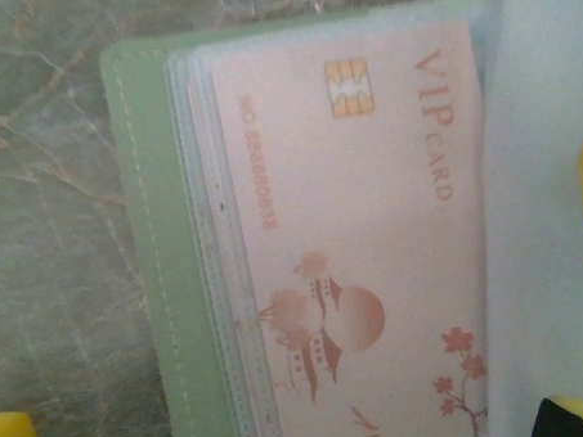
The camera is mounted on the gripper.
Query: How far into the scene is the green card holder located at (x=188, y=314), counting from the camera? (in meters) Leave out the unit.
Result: 0.108
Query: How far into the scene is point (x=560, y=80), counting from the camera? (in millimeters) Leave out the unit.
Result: 106
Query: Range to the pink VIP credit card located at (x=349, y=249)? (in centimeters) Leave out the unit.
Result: 10.3
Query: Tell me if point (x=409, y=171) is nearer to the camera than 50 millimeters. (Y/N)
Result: N
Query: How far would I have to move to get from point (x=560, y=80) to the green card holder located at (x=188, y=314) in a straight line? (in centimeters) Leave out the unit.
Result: 9.2
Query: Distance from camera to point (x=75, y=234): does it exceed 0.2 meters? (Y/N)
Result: N
